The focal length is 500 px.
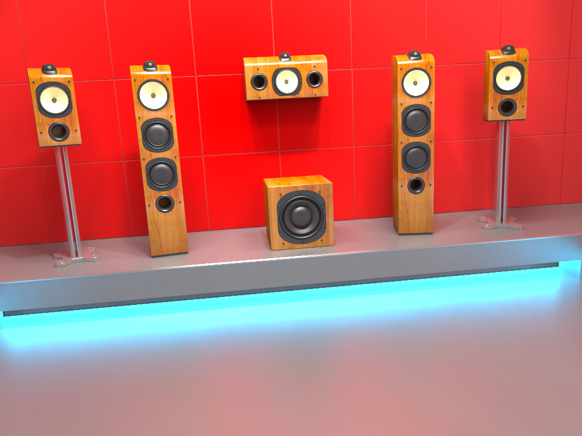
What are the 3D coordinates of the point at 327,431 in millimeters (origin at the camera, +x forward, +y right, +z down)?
(1618, 116, 685)

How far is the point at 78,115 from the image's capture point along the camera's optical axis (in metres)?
3.12

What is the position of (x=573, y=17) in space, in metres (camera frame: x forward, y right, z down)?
(3.36, 1.88, -1.34)

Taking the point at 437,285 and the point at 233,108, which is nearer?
the point at 437,285

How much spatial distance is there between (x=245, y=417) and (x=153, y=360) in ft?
2.01

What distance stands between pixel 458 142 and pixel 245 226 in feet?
5.12

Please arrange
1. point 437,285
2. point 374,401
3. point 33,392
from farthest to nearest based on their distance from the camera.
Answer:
point 437,285, point 33,392, point 374,401

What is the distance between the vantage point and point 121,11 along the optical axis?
303cm

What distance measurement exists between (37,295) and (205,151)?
131 cm

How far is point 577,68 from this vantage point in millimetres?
3434

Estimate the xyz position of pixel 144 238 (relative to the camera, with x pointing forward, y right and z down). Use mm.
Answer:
(3257, -949, 130)

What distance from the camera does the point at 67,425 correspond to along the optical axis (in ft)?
5.64

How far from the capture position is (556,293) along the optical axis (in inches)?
104

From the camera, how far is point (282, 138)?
3.30 m

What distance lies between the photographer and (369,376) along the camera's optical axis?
1.93 metres

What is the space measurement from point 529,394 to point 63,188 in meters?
2.39

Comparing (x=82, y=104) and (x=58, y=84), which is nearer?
(x=58, y=84)

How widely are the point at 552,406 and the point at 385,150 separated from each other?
2.04m

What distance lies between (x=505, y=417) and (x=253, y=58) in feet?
7.61

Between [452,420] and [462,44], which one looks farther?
[462,44]

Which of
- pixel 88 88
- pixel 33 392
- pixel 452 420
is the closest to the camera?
pixel 452 420

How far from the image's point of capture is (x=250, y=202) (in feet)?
11.0

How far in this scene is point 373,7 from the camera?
320cm
